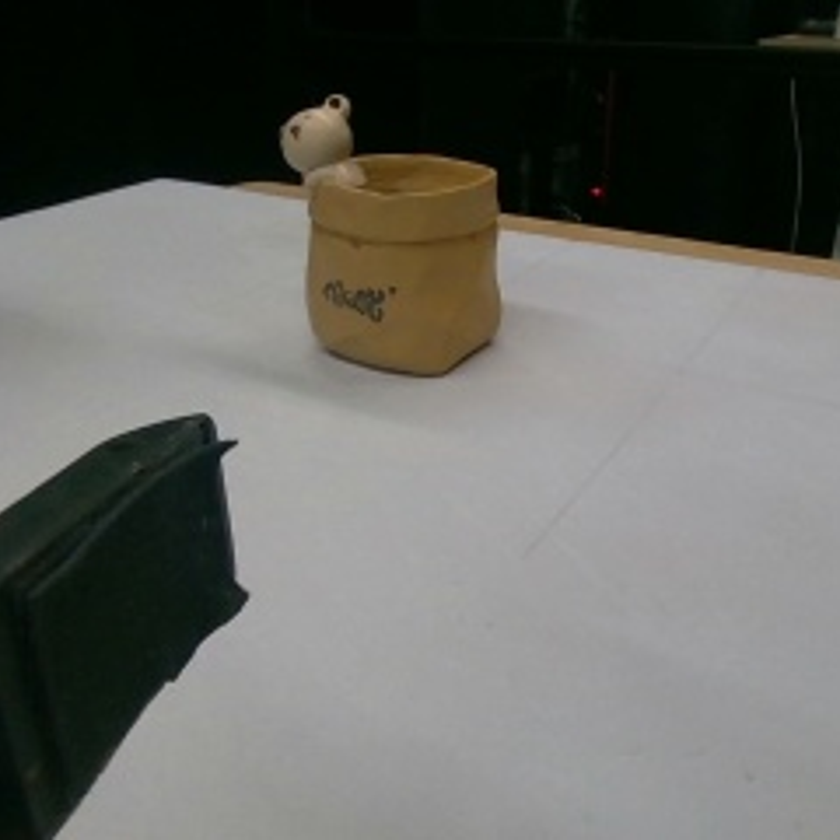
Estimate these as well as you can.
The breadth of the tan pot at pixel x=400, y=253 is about 0.078 m.
